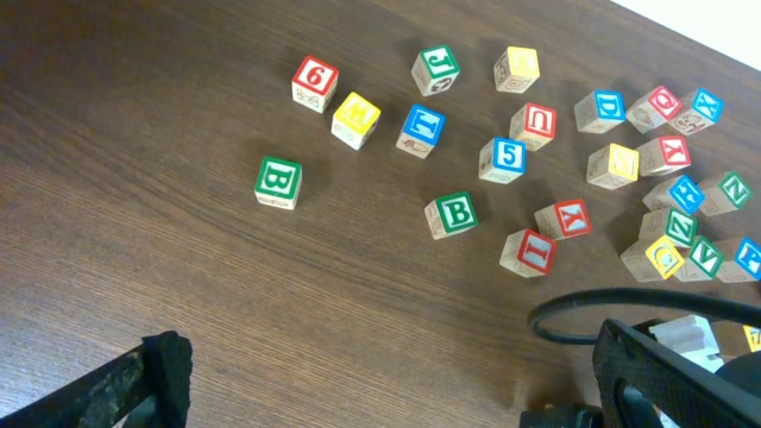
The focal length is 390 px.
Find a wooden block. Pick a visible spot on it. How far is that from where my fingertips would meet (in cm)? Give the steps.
Where the fingertips would meet: pixel (377, 351), depth ≈ 9.5 cm
Wooden block: pixel (527, 257), depth ≈ 31.9 cm
Forward = object depth - fingertip depth = 31.9 - 9.5 = 22.4 cm
Right of the fingertips ≈ 12.2 cm
Down from the fingertips ≈ 0.1 cm
Straight-line distance = √(forward² + right² + down²) = √(22.4² + 12.2² + 0.1²) = 25.5 cm
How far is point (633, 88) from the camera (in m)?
0.426
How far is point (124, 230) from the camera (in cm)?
29.8
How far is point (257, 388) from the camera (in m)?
0.288
